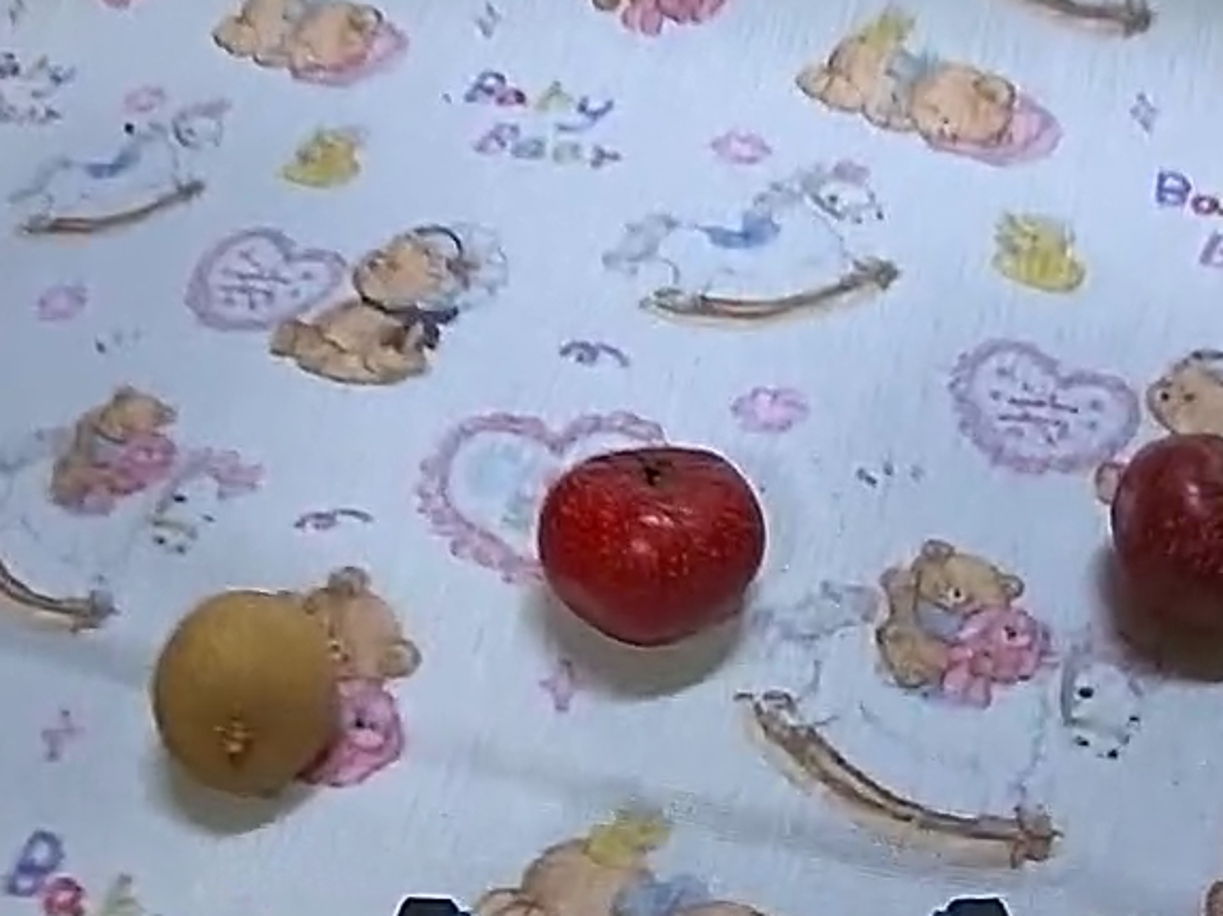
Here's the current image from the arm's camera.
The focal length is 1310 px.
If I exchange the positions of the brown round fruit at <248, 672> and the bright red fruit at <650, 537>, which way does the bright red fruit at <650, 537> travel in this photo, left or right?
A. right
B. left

B

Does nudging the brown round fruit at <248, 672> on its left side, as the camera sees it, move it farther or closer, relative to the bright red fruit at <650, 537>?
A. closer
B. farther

A

